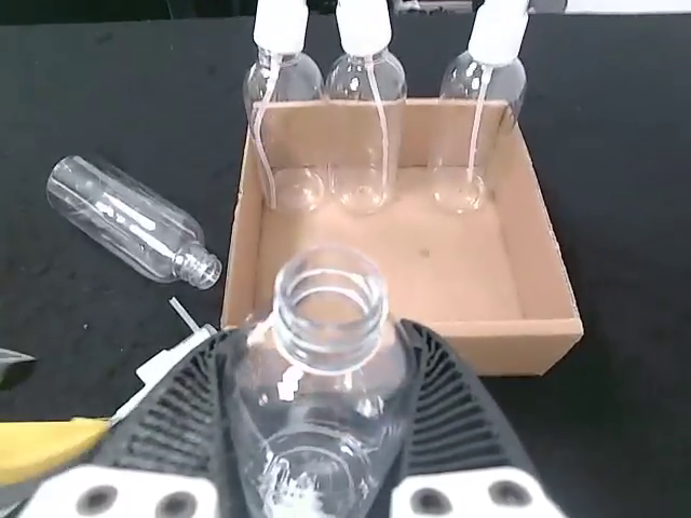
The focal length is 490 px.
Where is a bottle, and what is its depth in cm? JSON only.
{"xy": [152, 234], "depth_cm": 25.8}
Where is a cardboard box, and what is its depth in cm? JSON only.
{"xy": [481, 277], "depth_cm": 26.2}
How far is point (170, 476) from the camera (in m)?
0.078
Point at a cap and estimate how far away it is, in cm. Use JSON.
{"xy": [363, 21], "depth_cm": 21.7}
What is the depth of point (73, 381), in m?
0.244
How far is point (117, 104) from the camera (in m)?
0.334
